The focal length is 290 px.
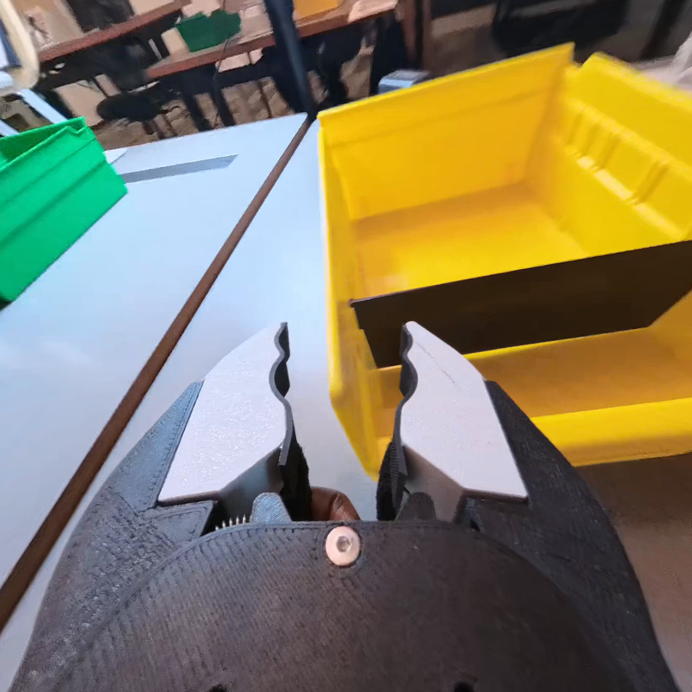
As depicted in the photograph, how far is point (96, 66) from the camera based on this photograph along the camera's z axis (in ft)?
4.99

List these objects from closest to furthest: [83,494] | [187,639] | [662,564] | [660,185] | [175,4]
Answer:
[187,639]
[662,564]
[660,185]
[83,494]
[175,4]

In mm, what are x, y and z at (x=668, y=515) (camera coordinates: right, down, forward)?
(156, 82, 140)

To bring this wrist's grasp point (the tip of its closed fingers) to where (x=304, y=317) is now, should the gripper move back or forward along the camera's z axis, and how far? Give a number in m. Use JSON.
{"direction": "forward", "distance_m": 0.120}

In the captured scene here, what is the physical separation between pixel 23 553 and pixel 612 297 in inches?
15.30

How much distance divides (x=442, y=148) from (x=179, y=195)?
1.289ft

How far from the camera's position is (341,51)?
50.65 inches

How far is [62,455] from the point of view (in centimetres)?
21.8

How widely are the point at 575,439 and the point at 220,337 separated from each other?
26.4 centimetres

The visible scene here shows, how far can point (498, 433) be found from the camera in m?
0.07

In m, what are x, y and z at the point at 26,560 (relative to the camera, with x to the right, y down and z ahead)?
(-0.201, 0.135, 0.183)

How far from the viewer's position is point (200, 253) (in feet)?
1.12

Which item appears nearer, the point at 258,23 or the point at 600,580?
the point at 600,580

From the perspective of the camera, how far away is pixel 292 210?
37.5cm

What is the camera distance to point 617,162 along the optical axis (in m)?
0.20

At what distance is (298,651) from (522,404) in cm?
18.3

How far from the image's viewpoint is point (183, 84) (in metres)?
1.56

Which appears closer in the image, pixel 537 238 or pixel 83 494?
pixel 83 494

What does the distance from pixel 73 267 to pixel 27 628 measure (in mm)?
391

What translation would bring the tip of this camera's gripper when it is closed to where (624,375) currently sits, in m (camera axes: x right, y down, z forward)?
(0.171, 0.028, 0.034)

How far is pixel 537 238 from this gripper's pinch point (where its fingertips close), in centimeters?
21.9

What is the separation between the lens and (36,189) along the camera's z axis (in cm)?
39.4

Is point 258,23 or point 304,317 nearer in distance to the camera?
point 304,317

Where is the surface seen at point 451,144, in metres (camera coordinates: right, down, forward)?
(0.100, -0.191, 0.275)

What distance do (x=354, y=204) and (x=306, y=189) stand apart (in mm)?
123

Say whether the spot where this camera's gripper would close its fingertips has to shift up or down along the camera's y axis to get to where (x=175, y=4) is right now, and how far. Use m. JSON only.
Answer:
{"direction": "up", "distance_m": 1.915}

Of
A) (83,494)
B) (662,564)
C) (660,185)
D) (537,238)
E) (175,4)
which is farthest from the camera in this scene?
(175,4)
